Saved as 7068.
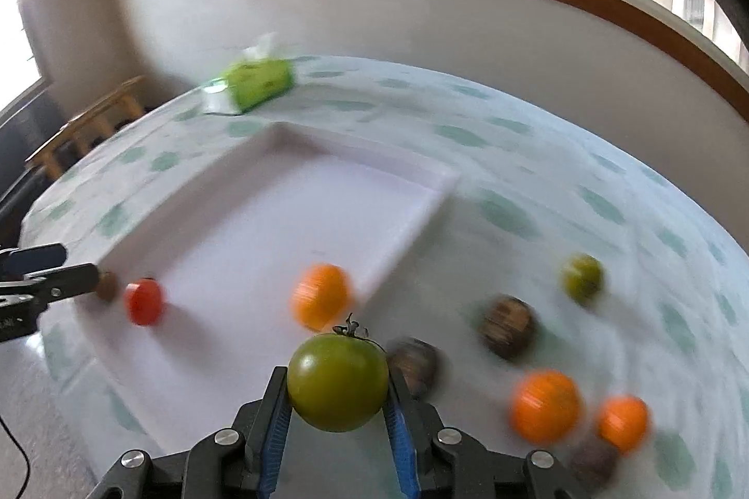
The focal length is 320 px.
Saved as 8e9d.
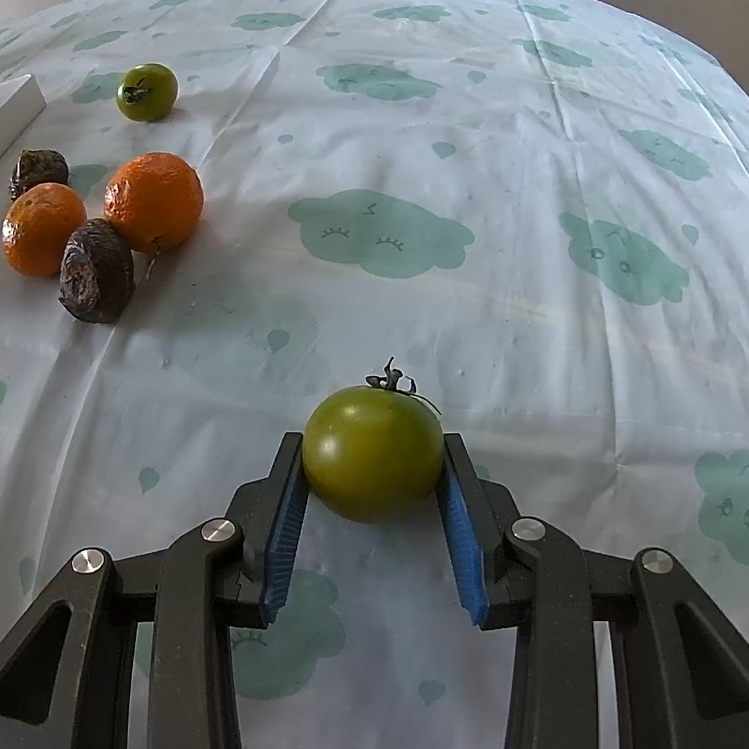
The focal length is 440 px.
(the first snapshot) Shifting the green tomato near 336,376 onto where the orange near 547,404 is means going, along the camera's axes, 10.8 cm to the right, 3.1 cm down and 3.2 cm forward.
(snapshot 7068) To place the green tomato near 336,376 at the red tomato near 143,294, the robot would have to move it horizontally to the left in the image.
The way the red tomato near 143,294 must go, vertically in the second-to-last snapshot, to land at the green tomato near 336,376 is down.
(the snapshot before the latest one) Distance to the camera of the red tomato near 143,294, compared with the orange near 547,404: farther.
